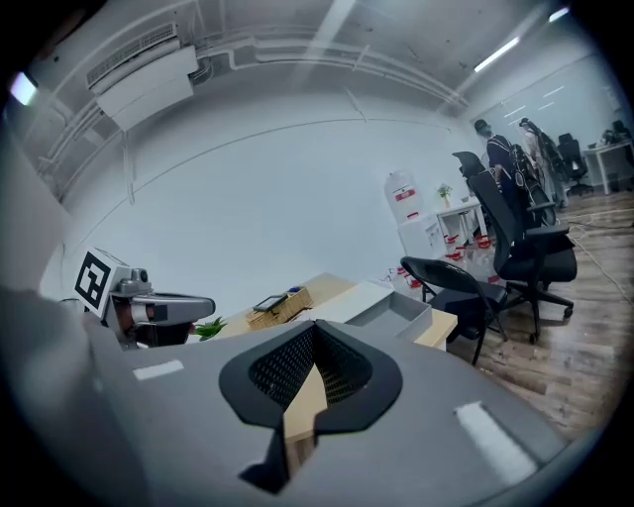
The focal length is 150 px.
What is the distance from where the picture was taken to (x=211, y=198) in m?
1.021

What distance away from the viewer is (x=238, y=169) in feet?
3.539

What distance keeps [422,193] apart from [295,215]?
157.1 cm

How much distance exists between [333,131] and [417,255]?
1523 millimetres

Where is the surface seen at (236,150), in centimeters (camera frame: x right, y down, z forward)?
(-71.6, -87.6, 107.6)

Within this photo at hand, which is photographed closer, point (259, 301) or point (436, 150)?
point (259, 301)

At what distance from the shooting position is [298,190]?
119.6cm

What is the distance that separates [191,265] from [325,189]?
1.273m

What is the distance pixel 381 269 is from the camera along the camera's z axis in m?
1.350

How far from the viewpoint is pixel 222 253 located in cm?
103.4

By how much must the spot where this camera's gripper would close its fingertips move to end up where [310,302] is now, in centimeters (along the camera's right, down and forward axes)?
(-2.9, 20.7, 60.3)

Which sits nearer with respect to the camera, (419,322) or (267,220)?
(419,322)

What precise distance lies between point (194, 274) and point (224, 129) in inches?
52.94

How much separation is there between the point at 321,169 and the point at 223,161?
866 mm

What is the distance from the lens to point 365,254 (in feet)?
4.323

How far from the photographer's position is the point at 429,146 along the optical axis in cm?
170.0

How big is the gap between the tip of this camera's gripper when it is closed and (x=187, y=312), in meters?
0.161

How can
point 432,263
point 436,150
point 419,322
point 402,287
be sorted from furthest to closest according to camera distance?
point 436,150 → point 402,287 → point 432,263 → point 419,322

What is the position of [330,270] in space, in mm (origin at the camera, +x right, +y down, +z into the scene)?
(105, 177, 1233)

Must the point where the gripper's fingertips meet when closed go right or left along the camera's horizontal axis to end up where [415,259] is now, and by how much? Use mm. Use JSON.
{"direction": "right", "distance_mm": 447}

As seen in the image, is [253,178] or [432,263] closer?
[432,263]

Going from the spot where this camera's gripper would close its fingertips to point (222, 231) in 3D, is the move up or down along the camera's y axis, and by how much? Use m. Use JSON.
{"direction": "up", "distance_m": 0.196}

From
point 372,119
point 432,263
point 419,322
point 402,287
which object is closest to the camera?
point 419,322

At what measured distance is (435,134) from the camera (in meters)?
1.796

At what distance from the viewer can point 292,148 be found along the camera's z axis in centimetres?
119.8

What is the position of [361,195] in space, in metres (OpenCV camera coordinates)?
(0.408, -0.511, 1.337)

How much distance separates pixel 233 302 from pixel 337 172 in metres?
1.423
